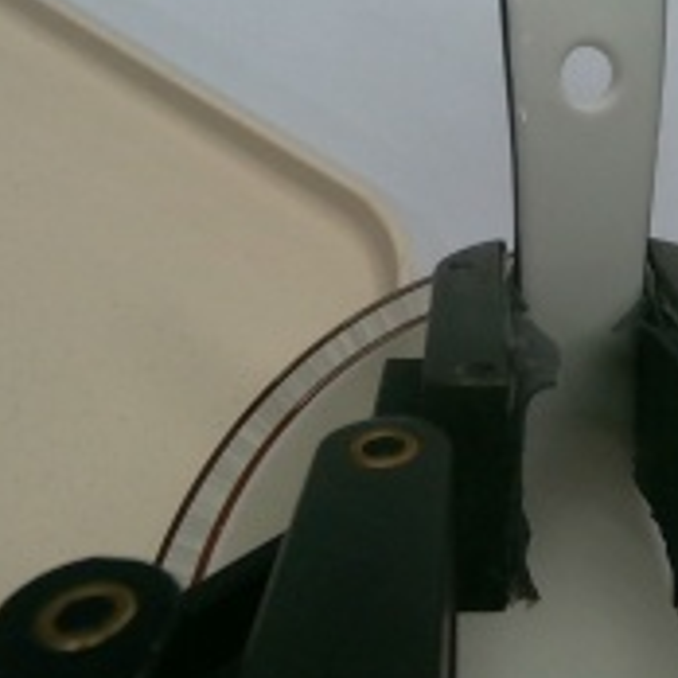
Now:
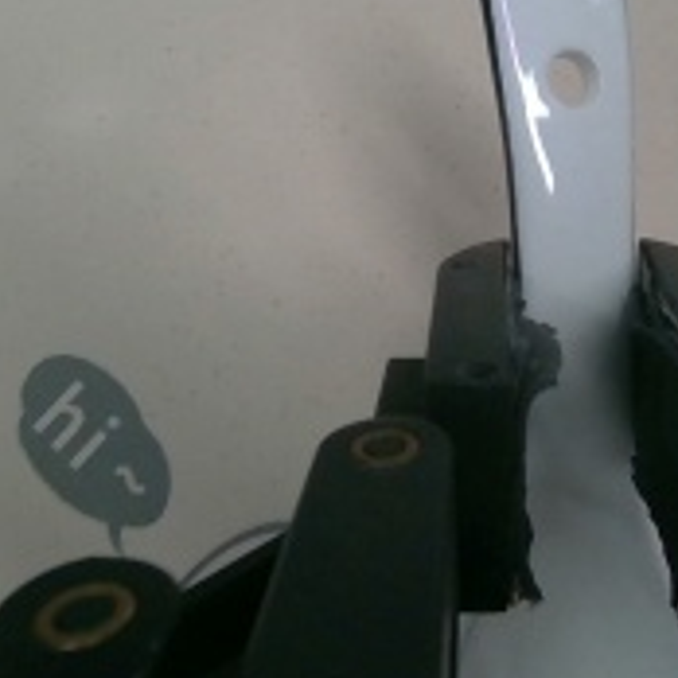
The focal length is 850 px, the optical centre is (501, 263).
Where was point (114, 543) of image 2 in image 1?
out of view
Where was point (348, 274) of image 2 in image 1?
out of view
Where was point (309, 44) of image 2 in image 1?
out of view
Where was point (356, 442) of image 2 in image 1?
on the gripper
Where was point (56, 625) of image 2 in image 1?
on the gripper
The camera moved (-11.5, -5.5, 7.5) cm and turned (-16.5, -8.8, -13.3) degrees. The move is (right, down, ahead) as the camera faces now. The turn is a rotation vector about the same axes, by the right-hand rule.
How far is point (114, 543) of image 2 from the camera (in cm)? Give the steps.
Match in image 1: out of view, so can't triangulate
Depth: about 13.3 cm
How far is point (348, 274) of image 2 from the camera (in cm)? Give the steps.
Match in image 1: out of view, so can't triangulate
Depth: about 14.1 cm
